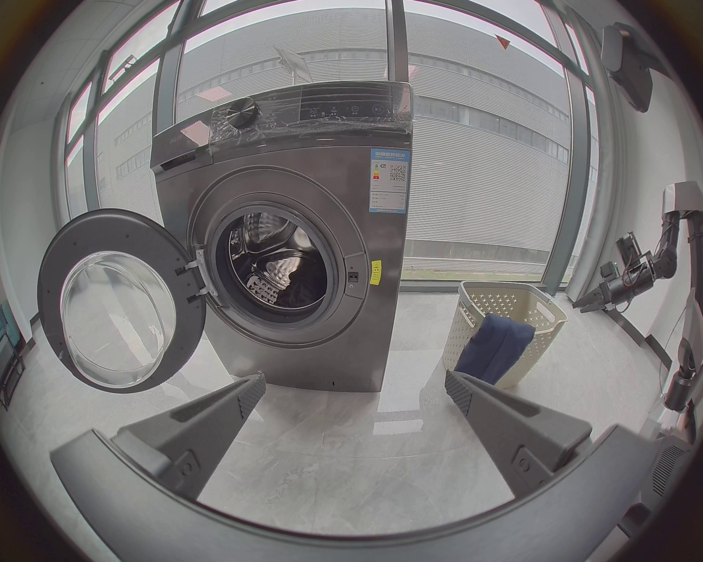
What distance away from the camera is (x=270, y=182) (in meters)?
0.316

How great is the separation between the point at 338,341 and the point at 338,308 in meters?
0.103

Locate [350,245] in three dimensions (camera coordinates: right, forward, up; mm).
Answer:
(-2, 370, 68)

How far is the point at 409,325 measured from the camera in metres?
0.946

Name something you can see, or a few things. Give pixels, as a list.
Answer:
- drum [282,268]

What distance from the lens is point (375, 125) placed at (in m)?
0.252

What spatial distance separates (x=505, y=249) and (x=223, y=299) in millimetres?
1667

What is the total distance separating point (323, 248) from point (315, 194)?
0.105 metres

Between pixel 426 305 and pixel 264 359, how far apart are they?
35.91 inches

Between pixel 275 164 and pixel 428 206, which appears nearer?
pixel 275 164

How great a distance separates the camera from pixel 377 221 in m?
0.337

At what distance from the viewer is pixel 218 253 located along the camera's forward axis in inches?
15.89

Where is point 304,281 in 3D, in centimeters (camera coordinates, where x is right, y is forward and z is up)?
(-15.3, 60.8, -0.3)

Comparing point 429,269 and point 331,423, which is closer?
point 331,423

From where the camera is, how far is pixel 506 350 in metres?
0.385

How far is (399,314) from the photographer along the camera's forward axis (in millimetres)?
1023

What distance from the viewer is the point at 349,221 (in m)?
0.344

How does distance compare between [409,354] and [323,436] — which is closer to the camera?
[323,436]
